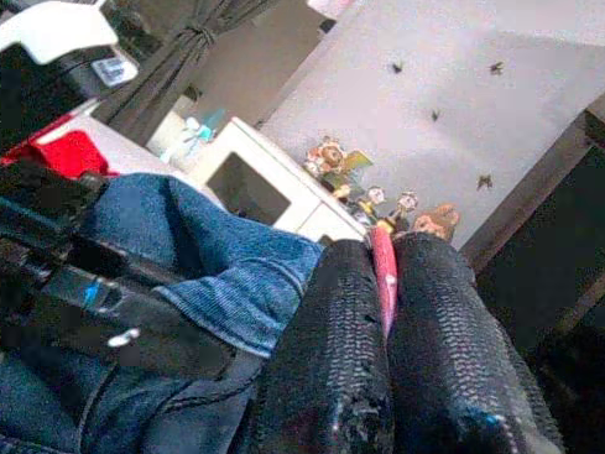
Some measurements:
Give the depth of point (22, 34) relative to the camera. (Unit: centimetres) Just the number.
14.1

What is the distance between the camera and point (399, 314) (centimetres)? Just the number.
7.0

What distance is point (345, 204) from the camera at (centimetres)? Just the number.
129.8

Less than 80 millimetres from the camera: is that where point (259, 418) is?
yes

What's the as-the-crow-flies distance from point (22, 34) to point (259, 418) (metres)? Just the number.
0.131

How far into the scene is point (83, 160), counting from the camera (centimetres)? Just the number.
74.7

